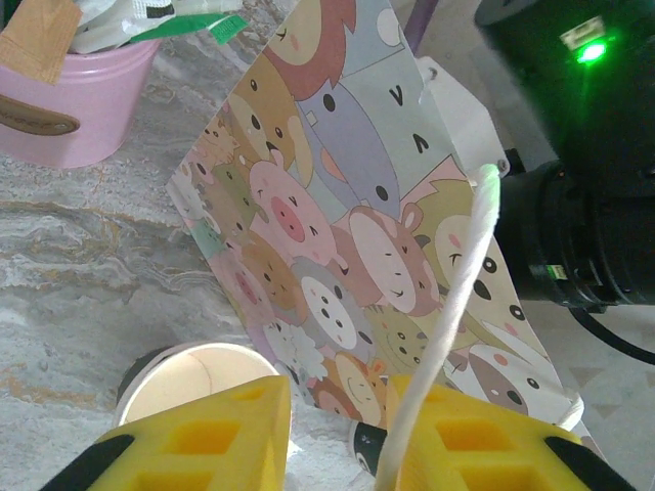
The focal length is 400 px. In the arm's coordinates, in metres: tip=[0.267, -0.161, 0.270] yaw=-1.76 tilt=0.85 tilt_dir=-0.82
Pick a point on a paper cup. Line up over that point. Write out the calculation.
Paper cup: pixel (169, 377)
Going straight down, the gripper lands at: (152, 350)
Gap right in the picture ≈ 0.010 m
Gap up in the picture ≈ -0.019 m
Picture right, in the arm's axes = (cos(yaw), sin(yaw)) = (cos(-1.76), sin(-1.76)) = (-0.188, -0.982)
Picture up, in the arm's axes = (-sin(yaw), cos(yaw)) = (0.982, -0.188)
Move = gap right × picture right + gap up × picture up = 0.010 × (-0.188, -0.982) + (-0.019) × (0.982, -0.188) = (-0.021, -0.006) m
New position = tip + move = (0.267, -0.161) + (-0.021, -0.006) = (0.246, -0.167) m
Distance to move = √((-0.021)² + (-0.006)²) = 0.022 m
Lined up already (within 0.02 m)? 0.022 ≥ 0.02, so no
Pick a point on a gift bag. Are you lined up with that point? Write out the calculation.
Gift bag: pixel (321, 193)
Going straight down, the gripper lands at: (152, 350)
Gap right in the picture ≈ 0.034 m
Gap up in the picture ≈ 0.076 m
Picture right, in the arm's axes = (cos(yaw), sin(yaw)) = (cos(-1.76), sin(-1.76)) = (-0.188, -0.982)
Picture up, in the arm's axes = (-sin(yaw), cos(yaw)) = (0.982, -0.188)
Move = gap right × picture right + gap up × picture up = 0.034 × (-0.188, -0.982) + 0.076 × (0.982, -0.188) = (0.068, -0.048) m
New position = tip + move = (0.267, -0.161) + (0.068, -0.048) = (0.335, -0.209) m
Distance to move = √(0.068² + (-0.048)²) = 0.083 m
Lined up (within 0.02 m)? 0.083 ≥ 0.02, so no
